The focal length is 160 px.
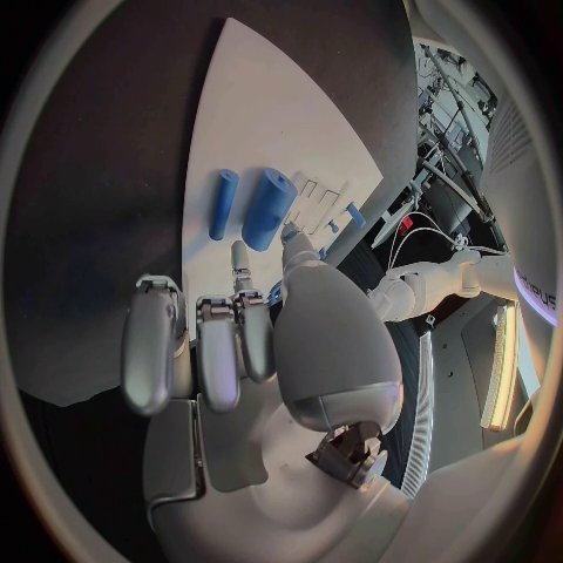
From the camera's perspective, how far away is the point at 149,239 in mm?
101

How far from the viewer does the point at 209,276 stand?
0.617 ft

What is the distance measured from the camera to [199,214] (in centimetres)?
11.7

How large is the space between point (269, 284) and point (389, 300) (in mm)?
284

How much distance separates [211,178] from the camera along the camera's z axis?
101mm

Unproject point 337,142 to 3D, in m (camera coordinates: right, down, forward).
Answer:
(0.067, -0.124, 0.143)

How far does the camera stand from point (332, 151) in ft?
0.50

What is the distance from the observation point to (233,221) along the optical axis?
0.15 m

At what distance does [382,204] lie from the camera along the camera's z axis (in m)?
0.48

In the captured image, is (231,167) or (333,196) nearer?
(231,167)

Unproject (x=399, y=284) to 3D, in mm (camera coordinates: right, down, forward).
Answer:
(289, 7, 310)

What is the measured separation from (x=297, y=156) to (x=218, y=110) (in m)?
0.08

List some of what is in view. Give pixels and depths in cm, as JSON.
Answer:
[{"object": "slimmer cylinder", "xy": [224, 203], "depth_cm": 10.7}, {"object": "thick blue cylinder", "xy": [266, 210], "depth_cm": 12.7}]

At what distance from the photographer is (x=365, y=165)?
0.699ft

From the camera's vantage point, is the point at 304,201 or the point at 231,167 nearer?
the point at 231,167

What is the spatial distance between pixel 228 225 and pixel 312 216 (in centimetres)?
11.5

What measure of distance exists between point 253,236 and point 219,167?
0.06 metres

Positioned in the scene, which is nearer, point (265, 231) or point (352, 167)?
point (265, 231)
